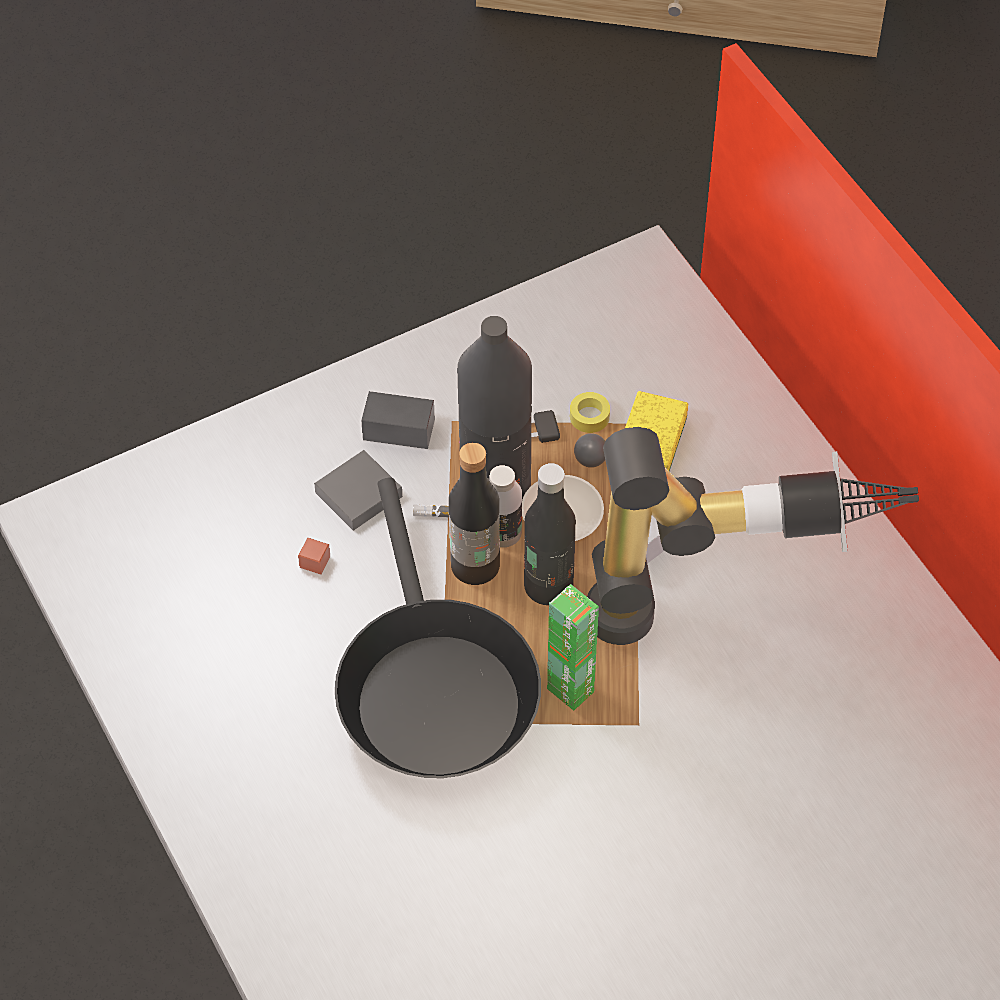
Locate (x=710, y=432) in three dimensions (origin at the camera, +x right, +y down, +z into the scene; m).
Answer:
(0.267, -0.086, 3.008)

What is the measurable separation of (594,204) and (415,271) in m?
0.359

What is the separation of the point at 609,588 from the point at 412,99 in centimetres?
195.2

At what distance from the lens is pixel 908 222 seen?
428.2 centimetres

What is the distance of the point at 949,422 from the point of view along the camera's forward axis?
2.870 m

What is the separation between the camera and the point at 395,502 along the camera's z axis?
112.78 inches

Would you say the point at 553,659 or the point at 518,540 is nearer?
the point at 553,659

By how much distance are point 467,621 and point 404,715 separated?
13.8cm

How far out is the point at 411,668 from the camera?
2.806m

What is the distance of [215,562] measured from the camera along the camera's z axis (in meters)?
2.898

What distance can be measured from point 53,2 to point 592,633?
8.041 ft

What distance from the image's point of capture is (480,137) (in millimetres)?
4407

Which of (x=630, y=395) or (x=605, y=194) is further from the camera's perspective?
(x=605, y=194)

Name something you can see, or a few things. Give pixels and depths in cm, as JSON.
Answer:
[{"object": "battery", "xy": [431, 510], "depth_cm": 292.4}, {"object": "bottle", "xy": [508, 504], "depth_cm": 283.8}]

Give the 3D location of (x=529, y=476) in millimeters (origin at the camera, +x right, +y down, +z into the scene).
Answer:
(36, -29, 2929)

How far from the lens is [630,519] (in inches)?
103.86

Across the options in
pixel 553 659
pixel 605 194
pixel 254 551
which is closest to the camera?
pixel 553 659

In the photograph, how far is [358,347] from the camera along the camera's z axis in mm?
4123
